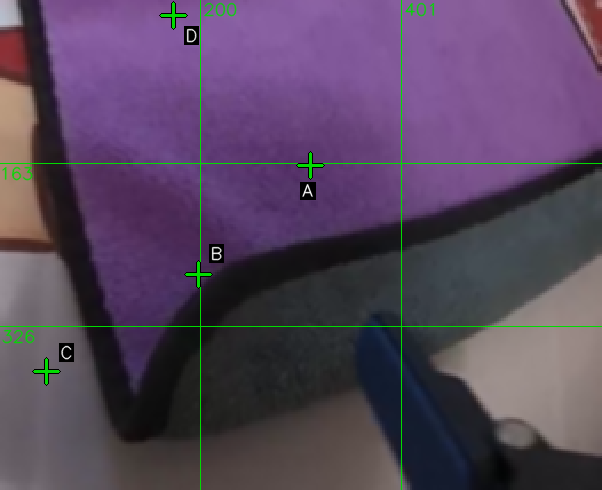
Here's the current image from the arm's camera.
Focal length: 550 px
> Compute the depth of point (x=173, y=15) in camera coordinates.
Estimated at 7.1 inches.
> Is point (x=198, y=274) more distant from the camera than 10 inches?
no
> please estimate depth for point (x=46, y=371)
Estimated at 5.6 inches.
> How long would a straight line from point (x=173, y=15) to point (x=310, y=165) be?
approx 2.9 inches
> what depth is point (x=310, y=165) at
I'd say 7.3 inches.
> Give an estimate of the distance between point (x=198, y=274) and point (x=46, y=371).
Around 2.1 inches, point to point.
